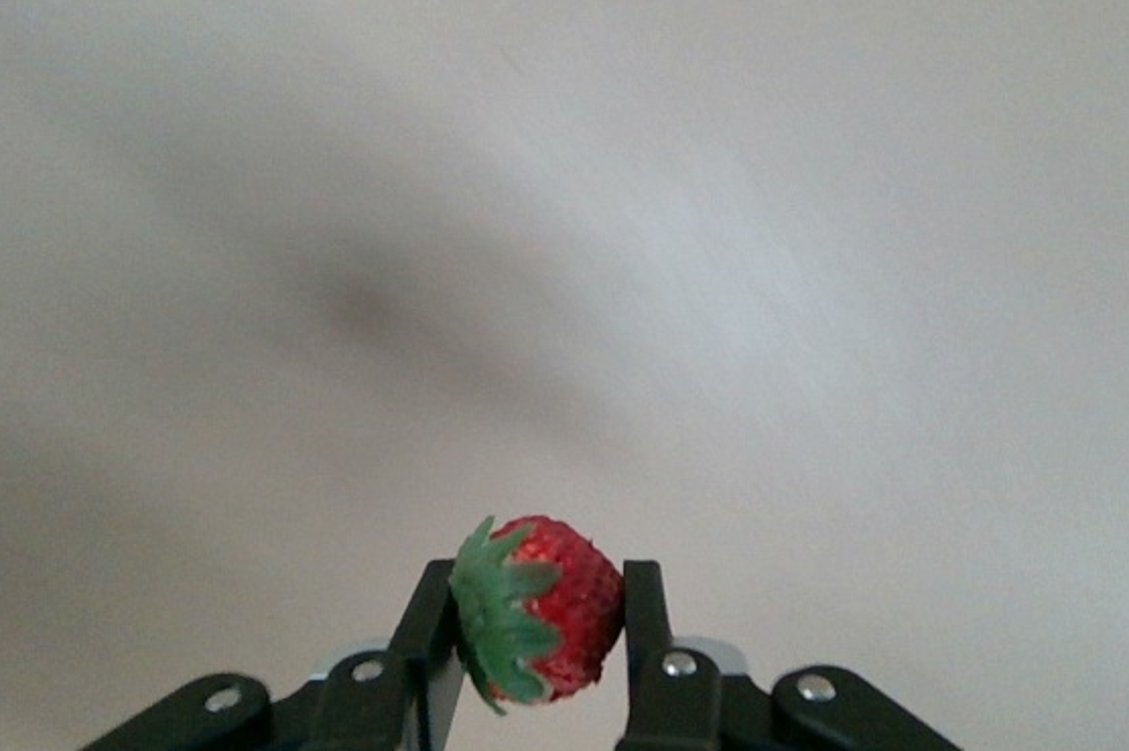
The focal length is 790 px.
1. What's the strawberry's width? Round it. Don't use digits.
Three centimetres
